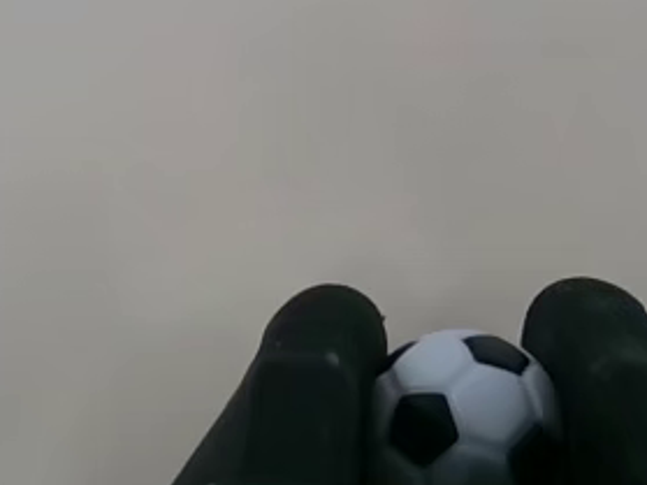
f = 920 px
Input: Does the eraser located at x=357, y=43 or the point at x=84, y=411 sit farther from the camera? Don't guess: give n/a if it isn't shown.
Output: n/a
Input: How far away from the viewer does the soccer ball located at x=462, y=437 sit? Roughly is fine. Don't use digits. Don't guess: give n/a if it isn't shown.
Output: Seventy-eight millimetres
